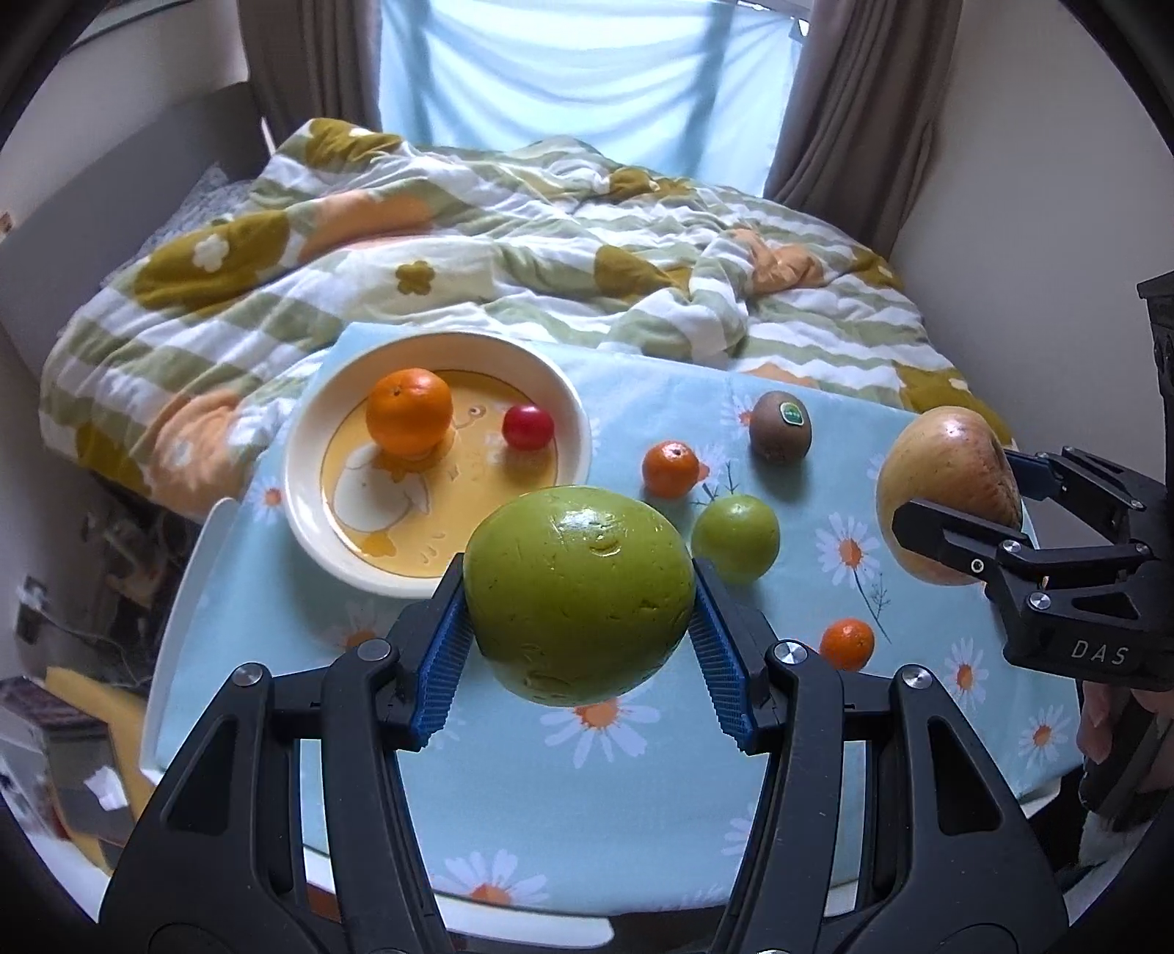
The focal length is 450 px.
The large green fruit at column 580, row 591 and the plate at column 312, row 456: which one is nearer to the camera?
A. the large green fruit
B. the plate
A
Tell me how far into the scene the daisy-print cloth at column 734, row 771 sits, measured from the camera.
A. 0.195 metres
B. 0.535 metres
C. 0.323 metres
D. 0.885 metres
A
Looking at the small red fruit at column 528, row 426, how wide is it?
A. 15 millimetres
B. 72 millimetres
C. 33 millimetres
C
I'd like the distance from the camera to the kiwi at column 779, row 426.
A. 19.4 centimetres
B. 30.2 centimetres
B
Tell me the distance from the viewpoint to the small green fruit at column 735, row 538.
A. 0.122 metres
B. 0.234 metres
B
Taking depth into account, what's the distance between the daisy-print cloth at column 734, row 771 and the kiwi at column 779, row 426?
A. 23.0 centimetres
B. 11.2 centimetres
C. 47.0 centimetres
A
